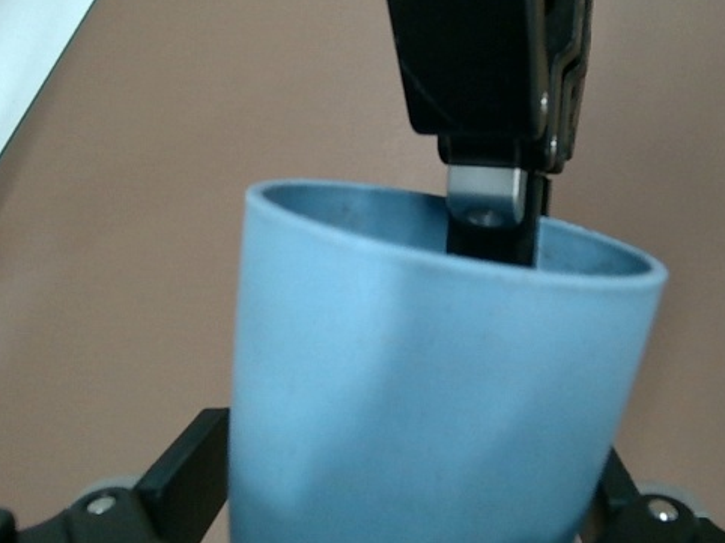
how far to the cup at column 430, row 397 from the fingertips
7.5 cm.

